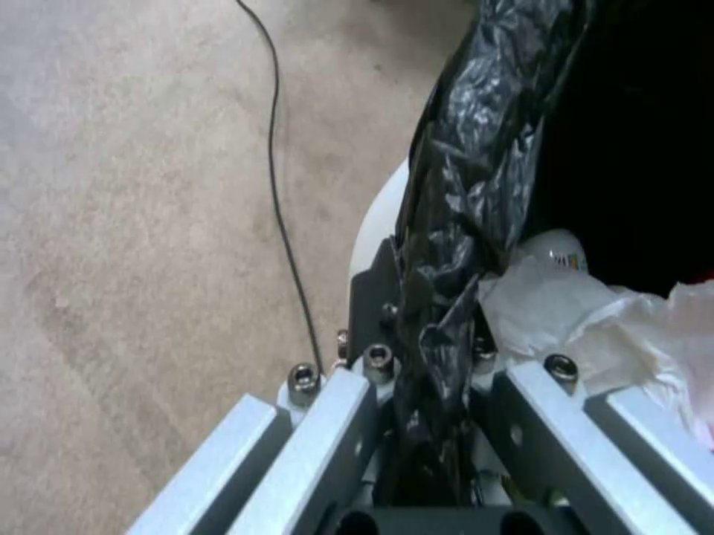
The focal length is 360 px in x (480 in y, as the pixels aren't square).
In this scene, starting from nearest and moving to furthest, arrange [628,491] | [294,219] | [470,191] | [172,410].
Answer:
[628,491], [470,191], [172,410], [294,219]

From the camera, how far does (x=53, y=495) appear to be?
360mm

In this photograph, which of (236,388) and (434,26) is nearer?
(236,388)

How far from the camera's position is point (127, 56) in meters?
0.696

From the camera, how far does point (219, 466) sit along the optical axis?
77 millimetres

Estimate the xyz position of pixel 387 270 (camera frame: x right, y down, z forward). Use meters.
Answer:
(0.012, 0.000, 0.135)

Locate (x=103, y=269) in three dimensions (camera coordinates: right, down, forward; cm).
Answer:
(-33.6, 0.0, 47.7)

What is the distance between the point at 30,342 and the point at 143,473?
207 mm

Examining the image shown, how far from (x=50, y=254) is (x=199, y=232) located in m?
0.205

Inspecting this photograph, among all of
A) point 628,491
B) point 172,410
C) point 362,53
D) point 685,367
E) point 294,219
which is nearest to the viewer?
point 628,491

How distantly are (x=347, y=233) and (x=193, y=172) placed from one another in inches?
9.83

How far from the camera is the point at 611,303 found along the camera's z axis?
165 mm

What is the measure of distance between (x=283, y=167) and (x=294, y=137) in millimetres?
53

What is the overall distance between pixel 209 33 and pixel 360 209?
454 mm

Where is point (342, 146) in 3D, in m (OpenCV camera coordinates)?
(-0.021, -0.149, 0.582)

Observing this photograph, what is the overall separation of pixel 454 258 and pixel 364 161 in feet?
1.600

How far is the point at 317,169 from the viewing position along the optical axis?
1.837 feet

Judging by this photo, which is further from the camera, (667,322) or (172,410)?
(172,410)

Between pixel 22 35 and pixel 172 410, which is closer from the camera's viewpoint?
pixel 172 410

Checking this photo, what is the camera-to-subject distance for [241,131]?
1.914ft

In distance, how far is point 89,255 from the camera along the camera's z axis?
48.7 cm

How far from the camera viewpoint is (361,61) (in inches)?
26.60

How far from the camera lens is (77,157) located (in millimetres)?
574
